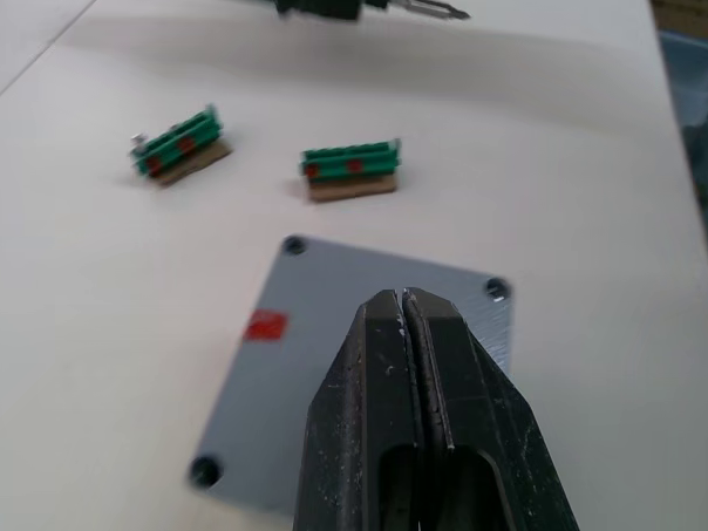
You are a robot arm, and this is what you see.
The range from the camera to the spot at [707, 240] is 222 mm.
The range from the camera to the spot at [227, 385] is 120 mm.
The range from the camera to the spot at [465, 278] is 135 mm.
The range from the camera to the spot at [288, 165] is 247 mm.
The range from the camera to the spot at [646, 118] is 273 mm.
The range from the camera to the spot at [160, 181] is 236 mm.
